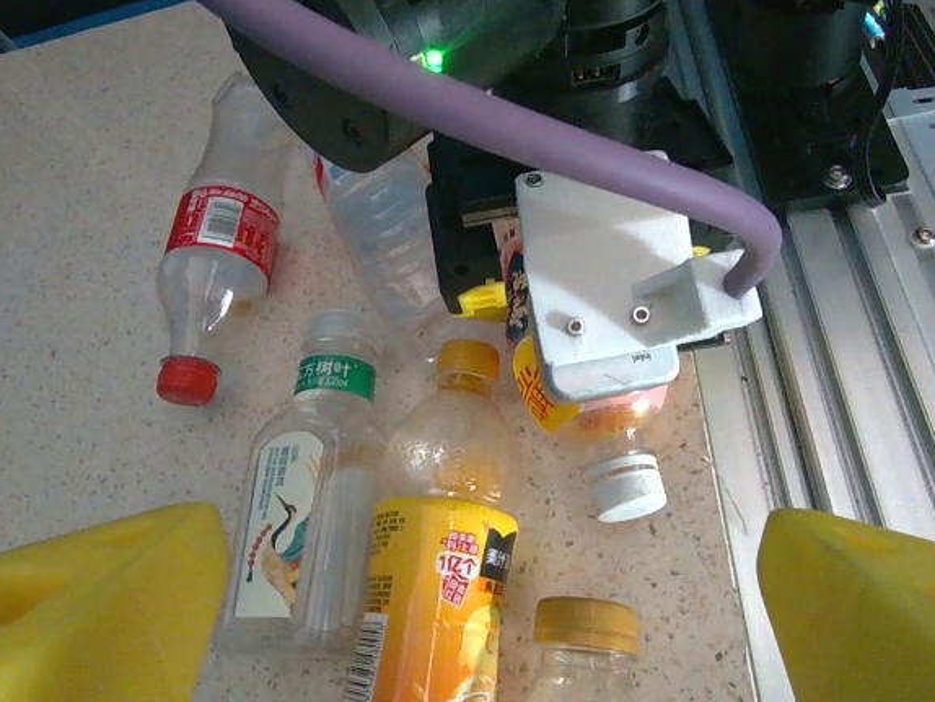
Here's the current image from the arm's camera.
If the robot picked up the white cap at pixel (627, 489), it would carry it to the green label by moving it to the left in the frame.
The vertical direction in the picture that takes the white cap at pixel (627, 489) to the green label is up.
